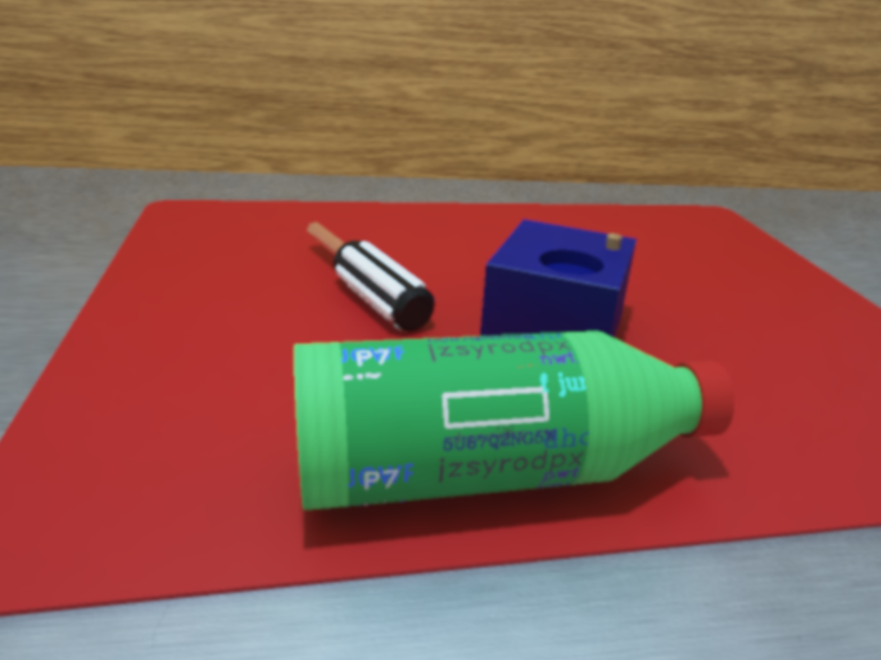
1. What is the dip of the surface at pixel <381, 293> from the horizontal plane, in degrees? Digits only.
67
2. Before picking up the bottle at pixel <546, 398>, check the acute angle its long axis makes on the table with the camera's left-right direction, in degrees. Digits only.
10
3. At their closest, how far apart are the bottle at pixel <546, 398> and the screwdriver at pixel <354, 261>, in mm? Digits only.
85
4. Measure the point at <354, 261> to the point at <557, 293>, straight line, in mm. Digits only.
122
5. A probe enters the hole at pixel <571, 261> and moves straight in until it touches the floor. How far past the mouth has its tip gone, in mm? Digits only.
8
